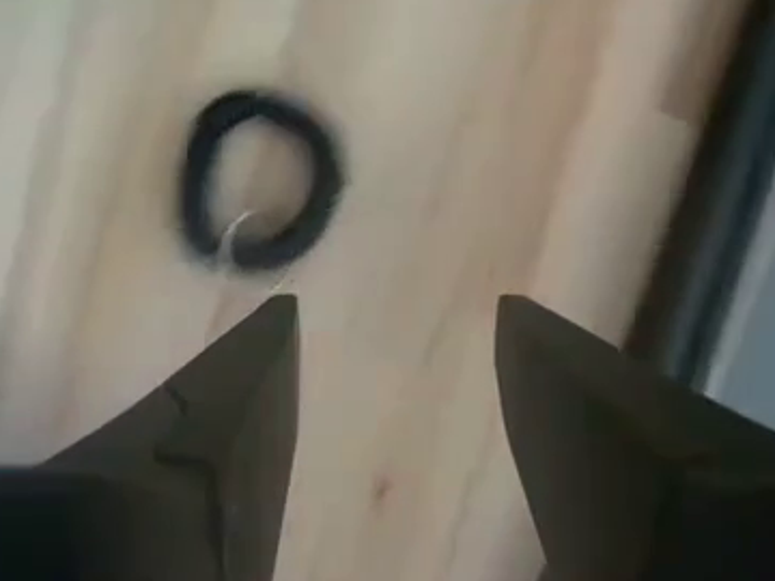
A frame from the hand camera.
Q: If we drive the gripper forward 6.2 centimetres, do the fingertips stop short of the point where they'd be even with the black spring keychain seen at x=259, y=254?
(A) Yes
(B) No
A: A
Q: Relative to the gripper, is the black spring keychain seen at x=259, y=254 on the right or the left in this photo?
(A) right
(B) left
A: B
